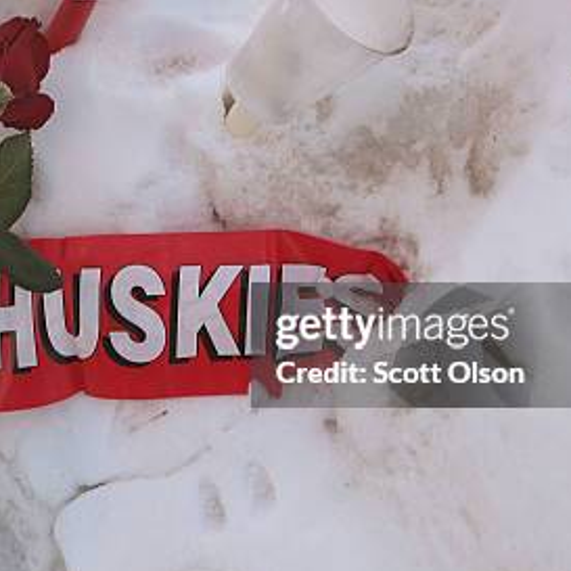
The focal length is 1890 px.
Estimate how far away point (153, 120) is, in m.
1.26
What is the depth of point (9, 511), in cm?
123.4
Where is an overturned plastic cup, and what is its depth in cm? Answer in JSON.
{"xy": [316, 36], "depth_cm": 114.5}
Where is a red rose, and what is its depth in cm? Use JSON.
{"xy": [15, 70], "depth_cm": 108.2}
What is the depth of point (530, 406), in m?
1.12
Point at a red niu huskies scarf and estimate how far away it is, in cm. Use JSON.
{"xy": [1, 331], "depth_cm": 122.8}
